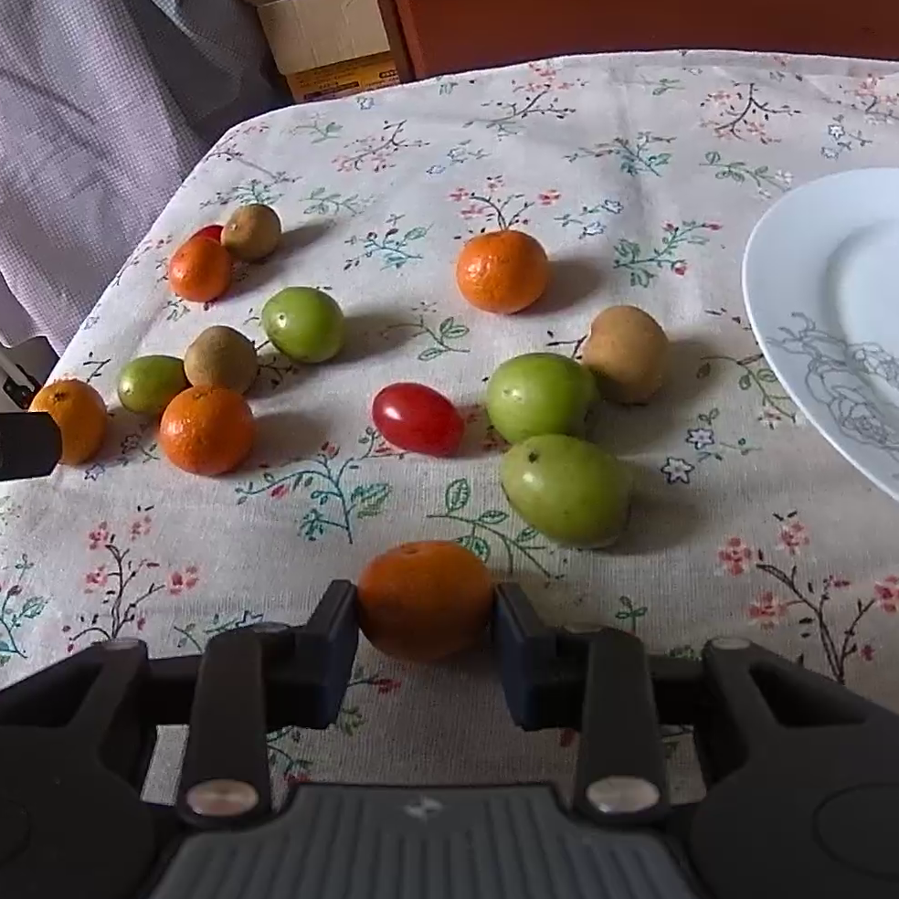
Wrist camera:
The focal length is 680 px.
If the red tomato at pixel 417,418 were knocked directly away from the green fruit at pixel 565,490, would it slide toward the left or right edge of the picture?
Left.
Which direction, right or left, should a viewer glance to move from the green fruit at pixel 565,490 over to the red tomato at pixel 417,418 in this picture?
Left.
